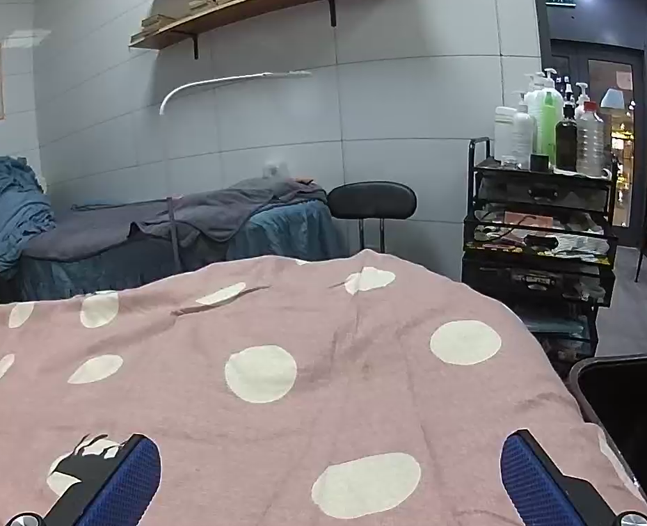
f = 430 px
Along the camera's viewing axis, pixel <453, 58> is 128.0 cm out.
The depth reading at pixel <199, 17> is 147.3 cm.
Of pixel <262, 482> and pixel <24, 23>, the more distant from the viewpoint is pixel <24, 23>.
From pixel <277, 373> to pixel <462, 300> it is 21.1 cm.
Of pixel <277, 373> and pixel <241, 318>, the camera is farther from pixel <241, 318>.
